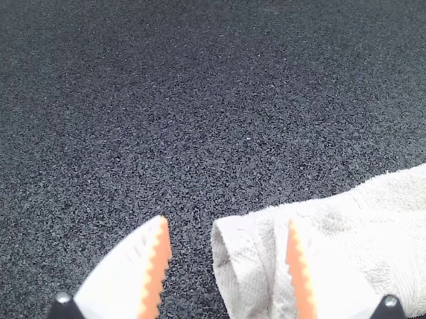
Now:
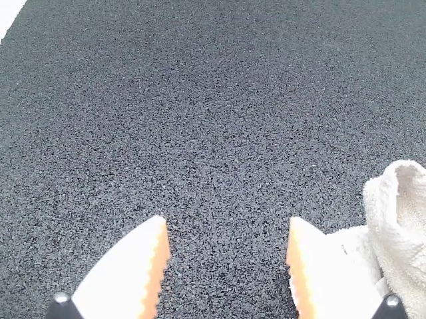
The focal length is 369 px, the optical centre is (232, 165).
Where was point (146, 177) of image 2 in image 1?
[72, 174]
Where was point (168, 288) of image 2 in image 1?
hidden
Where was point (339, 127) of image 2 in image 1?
[276, 94]
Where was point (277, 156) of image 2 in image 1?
[207, 133]
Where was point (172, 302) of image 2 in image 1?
hidden
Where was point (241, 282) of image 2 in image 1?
[173, 276]
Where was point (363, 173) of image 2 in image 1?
[306, 140]
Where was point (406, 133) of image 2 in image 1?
[357, 92]
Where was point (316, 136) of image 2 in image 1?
[250, 106]
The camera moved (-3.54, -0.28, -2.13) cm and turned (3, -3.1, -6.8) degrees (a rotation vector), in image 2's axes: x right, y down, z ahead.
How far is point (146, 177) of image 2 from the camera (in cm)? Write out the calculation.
In image 1: (72, 174)
Lens distortion: too large to triangulate
Estimated depth: about 25.0 cm
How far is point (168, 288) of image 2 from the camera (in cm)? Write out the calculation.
In image 1: hidden, so can't triangulate
Estimated depth: about 20.6 cm
